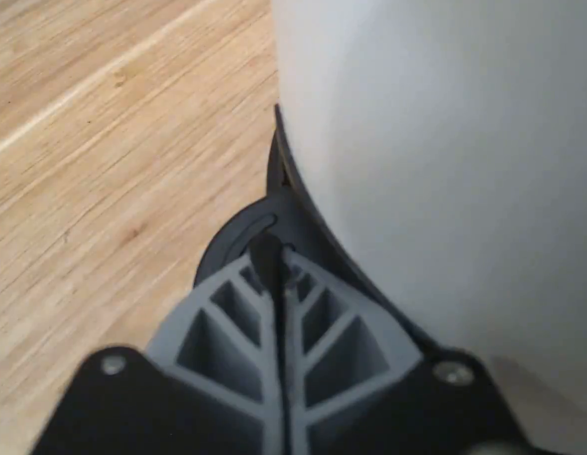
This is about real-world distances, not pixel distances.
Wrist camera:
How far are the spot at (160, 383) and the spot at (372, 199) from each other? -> 43 millimeters
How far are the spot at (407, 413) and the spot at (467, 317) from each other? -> 19 millimeters
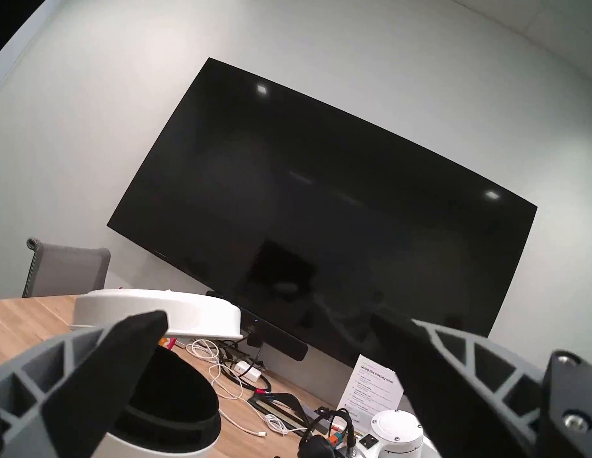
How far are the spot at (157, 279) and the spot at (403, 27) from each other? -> 1823 millimeters
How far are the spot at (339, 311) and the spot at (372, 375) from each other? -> 270 millimeters
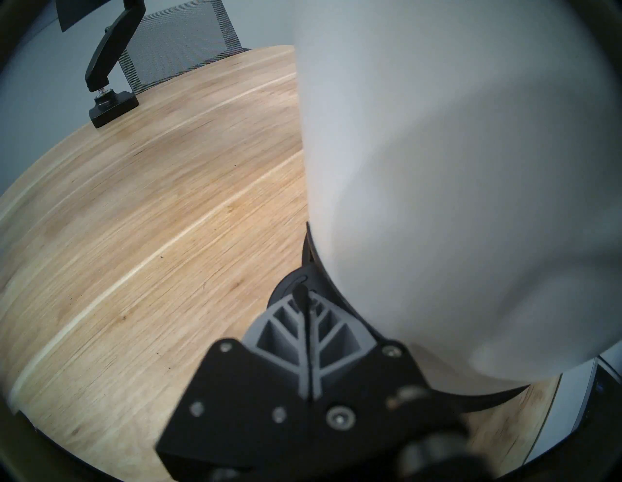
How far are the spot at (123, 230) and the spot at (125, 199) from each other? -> 47 millimeters
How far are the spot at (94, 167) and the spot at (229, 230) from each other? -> 266 millimeters
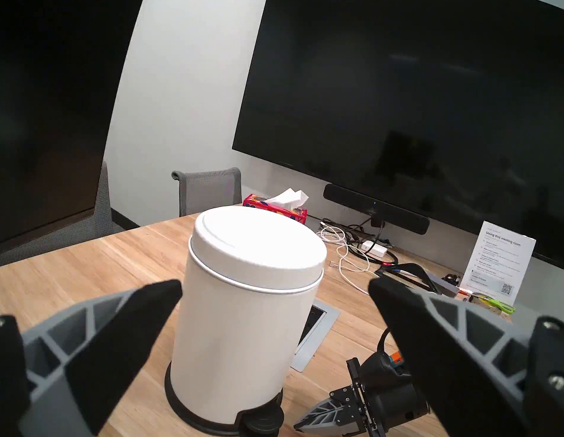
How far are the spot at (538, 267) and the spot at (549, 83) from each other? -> 731 millimeters
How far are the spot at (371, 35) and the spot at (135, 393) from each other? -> 1385 millimeters
